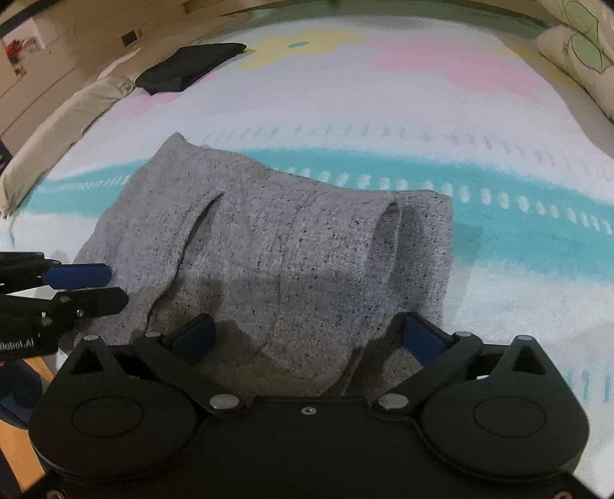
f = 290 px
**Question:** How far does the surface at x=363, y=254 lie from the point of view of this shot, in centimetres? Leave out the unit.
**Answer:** 12.3

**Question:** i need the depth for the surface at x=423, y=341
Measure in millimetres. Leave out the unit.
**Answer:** 105

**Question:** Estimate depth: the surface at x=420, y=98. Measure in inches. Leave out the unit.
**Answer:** 12.1

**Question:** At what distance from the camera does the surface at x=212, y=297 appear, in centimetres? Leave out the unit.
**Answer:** 14.3

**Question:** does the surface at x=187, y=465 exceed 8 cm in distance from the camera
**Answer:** No.

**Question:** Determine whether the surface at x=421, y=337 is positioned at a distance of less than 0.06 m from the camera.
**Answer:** No.

